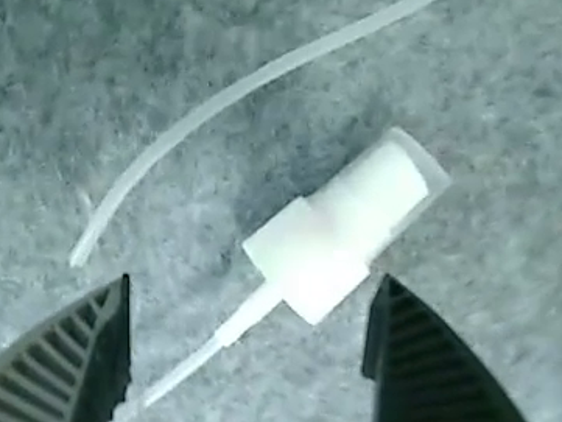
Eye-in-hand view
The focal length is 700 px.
The z-distance from the camera to the spot at pixel column 75, row 408 is 9.1 cm.
The z-distance from the camera to the spot at pixel column 341, row 273 is 15.4 cm.
The z-distance from the camera to the spot at pixel column 151, row 246 is 15.9 cm.
The z-distance from the camera to the spot at pixel column 16, row 0 is 13.1 cm.
The z-distance from the camera to the spot at pixel column 458, row 114 is 16.4 cm.
